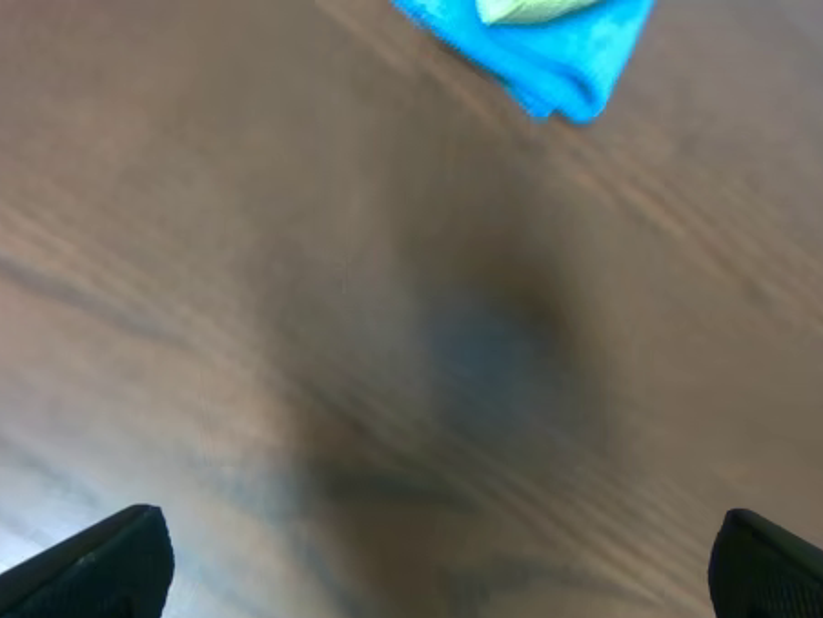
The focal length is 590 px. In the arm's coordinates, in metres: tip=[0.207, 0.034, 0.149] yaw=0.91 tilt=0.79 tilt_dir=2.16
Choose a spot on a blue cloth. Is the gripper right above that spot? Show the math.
Blue cloth: at (554, 61)
Where the gripper would land: (311, 515)
Gap right in the picture ≈ 0.107 m
Gap up in the picture ≈ 0.229 m
Picture right, in the arm's axes = (cos(yaw), sin(yaw)) = (cos(0.91), sin(0.91)) = (0.614, 0.790)
Picture up, in the arm's axes = (-sin(yaw), cos(yaw)) = (-0.790, 0.614)
Move = gap right × picture right + gap up × picture up = 0.107 × (0.614, 0.790) + 0.229 × (-0.790, 0.614) = (-0.115, 0.225) m
New position = tip + move = (0.207, 0.034) + (-0.115, 0.225) = (0.092, 0.259) m
Distance to move = √((-0.115)² + 0.225²) = 0.253 m
Lined up (within 0.02 m)? 0.253 ≥ 0.02, so no
